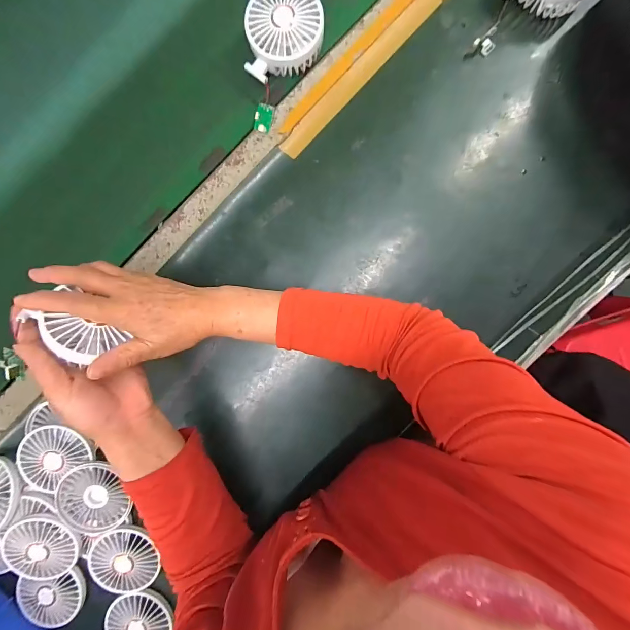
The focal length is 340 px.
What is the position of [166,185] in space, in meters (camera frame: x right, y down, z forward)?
(-0.207, -0.180, 0.472)

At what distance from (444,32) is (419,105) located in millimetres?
84

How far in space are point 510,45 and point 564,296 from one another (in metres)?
0.297

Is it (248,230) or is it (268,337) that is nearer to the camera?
(268,337)

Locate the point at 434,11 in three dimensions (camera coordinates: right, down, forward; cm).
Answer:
(14.0, -35.4, 39.6)

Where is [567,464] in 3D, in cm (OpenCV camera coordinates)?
(13.6, 8.0, 18.2)

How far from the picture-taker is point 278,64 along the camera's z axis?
395mm

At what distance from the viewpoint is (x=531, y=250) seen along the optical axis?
1.318ft

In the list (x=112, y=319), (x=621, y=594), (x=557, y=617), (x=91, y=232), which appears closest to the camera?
(x=557, y=617)

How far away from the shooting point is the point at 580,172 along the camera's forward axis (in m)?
0.394

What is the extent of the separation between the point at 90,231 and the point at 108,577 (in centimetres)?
46.2

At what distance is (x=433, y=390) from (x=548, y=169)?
318mm

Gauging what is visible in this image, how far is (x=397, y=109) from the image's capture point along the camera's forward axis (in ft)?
1.339

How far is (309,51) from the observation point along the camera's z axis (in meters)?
0.385

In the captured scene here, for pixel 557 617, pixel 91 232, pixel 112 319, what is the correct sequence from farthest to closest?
1. pixel 91 232
2. pixel 112 319
3. pixel 557 617

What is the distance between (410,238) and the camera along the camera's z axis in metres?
0.424

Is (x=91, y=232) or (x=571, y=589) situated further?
(x=91, y=232)

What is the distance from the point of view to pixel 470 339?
11.93 inches

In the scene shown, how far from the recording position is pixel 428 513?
0.219 meters

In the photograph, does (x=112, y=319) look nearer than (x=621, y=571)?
No

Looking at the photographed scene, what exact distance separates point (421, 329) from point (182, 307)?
230 millimetres

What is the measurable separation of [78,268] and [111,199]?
201 mm

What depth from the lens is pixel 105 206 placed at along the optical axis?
0.480 m
